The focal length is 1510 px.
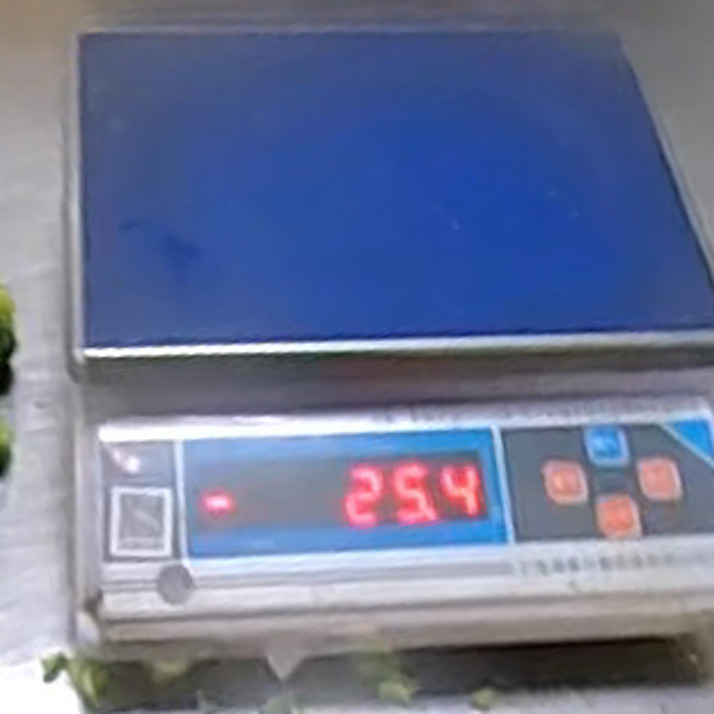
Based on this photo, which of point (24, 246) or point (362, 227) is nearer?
point (362, 227)

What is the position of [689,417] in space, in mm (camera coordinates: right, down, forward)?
(140, 25, 645)

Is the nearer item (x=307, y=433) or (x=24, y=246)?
(x=307, y=433)

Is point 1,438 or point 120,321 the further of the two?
point 1,438

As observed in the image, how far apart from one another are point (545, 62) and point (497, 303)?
145mm

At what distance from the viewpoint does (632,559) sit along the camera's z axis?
0.623 metres

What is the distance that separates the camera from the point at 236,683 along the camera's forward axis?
0.621 m

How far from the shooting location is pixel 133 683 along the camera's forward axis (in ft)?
2.023

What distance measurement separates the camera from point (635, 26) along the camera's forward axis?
0.959 meters

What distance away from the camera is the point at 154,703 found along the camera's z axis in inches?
24.12

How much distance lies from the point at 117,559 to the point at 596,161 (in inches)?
10.96

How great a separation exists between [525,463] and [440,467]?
0.116 ft

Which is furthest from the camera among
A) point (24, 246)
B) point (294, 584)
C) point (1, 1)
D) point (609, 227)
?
point (1, 1)

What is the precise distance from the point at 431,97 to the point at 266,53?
3.21 inches

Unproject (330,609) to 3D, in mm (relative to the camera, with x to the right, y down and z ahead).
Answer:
(-11, 100, 599)

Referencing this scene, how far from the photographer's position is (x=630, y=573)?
0.621m

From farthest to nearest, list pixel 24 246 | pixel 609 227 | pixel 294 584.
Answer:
pixel 24 246
pixel 609 227
pixel 294 584

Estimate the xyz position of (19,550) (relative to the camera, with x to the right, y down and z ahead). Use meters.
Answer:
(-0.147, 0.084, 0.652)

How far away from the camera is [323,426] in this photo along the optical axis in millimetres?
627

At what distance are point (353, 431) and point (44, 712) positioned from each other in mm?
169

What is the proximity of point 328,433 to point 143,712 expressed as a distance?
13.6cm

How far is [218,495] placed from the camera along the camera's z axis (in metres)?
0.610

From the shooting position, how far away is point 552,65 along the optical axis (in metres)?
0.720
